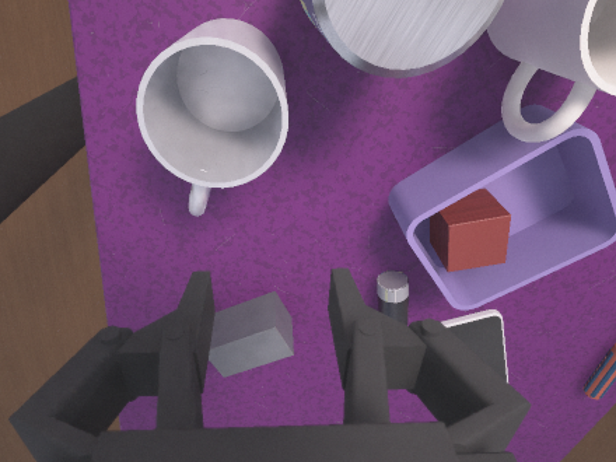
The spot at (70, 241) lies at roughly 134.6 cm from the camera.
Weighing the spot at (63, 70) against the mug at (214, 107) for camera distance, the nearer is the mug at (214, 107).
Comparing the spot at (420, 291) and the block at (471, 233), the smaller distance from the camera belongs to the block at (471, 233).
